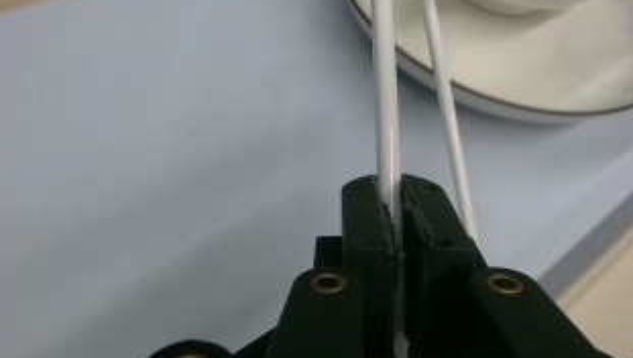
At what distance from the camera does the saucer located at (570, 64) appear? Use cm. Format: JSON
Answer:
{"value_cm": 21.5}
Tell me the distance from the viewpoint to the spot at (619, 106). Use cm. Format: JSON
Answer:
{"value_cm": 18.1}
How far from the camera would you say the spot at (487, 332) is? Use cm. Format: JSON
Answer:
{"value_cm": 6.2}
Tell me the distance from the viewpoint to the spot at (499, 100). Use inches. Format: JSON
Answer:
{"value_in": 6.8}
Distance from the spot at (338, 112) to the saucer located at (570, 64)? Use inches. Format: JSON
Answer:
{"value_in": 4.8}
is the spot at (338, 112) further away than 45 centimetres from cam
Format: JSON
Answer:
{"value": false}
